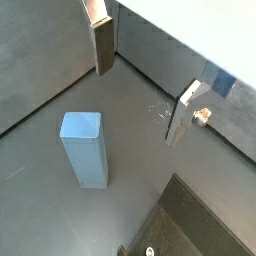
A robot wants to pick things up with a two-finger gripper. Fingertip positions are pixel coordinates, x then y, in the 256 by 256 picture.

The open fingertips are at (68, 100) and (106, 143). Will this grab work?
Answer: No

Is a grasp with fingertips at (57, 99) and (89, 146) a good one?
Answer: No

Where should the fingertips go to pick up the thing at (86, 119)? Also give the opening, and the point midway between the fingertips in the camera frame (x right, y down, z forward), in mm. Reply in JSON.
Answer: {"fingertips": [[55, 152], [116, 139]], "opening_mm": 73, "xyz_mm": [-46, 15, 189]}

